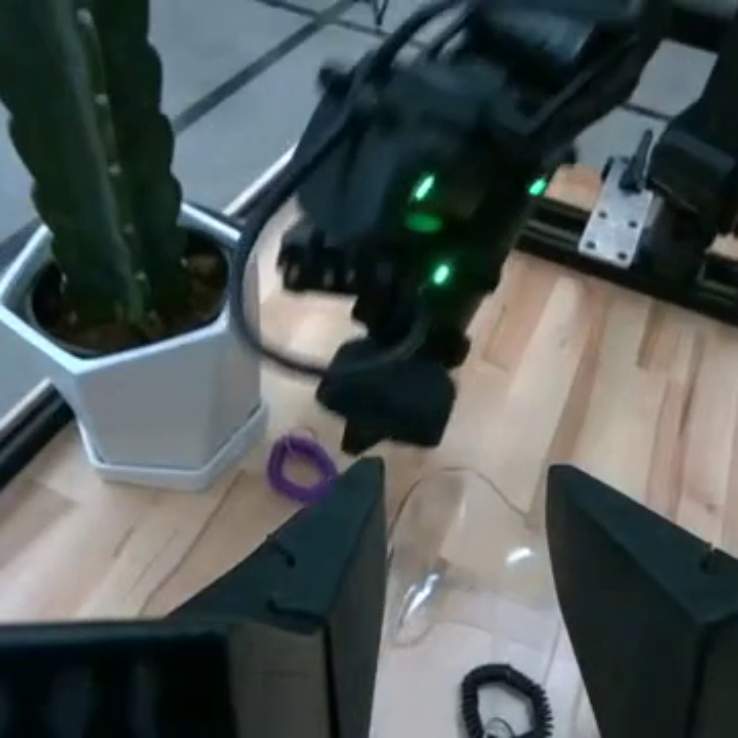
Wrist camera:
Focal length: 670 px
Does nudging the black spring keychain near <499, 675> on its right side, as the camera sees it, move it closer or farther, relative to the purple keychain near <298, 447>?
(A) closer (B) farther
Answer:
A
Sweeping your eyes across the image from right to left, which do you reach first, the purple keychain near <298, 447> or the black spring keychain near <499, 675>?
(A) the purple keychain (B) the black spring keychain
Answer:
B
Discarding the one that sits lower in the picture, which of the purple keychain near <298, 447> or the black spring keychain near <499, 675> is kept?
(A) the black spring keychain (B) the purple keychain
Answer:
B
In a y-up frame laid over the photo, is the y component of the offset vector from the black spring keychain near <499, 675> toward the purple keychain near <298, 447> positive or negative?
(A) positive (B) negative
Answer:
A
